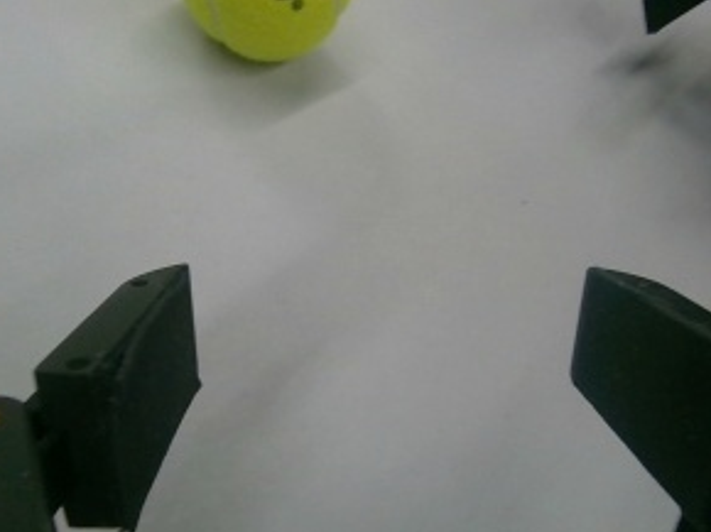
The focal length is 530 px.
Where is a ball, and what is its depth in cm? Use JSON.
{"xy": [266, 23], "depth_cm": 18.0}
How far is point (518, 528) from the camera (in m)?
0.166
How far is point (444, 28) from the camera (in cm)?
26.9
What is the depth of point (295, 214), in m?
0.190
